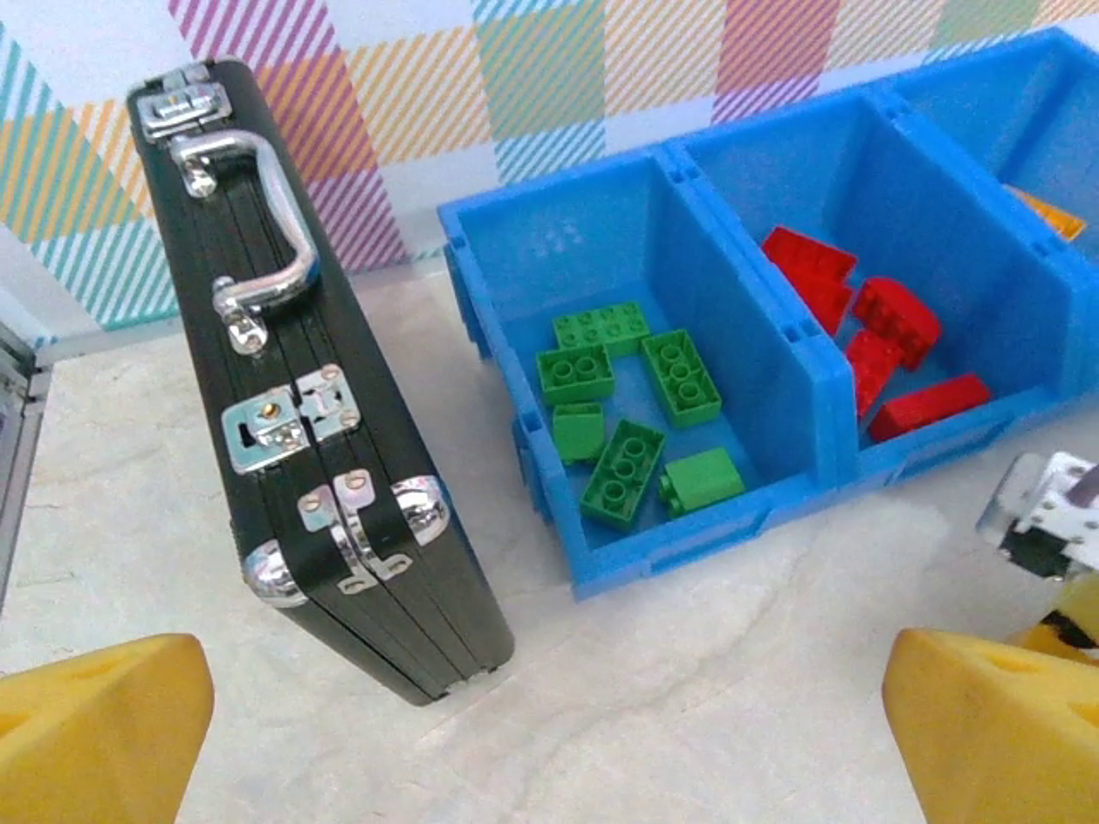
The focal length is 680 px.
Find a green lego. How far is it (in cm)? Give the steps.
Position in the image: (627, 462)
Endpoints: (597, 463), (647, 483)
Size in the image = √((647 - 597)² + (483 - 463)²) = 54 px
Physical size ≈ 3.3 cm
Depth = focal length · physical size / size in the image = 680 · 3.3 / 54 = 41.6 cm
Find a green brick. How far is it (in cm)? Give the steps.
Position in the image: (704, 479)
Endpoints: (659, 494), (735, 467)
Size in the image = √((735 - 659)² + (494 - 467)²) = 81 px
Physical size ≈ 4.7 cm
Depth = focal length · physical size / size in the image = 680 · 4.7 / 81 = 39.5 cm
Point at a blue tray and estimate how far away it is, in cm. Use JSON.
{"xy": [876, 170], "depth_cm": 45.2}
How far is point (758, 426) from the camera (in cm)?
39.9
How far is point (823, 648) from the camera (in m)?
0.369
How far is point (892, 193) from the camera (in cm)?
44.5
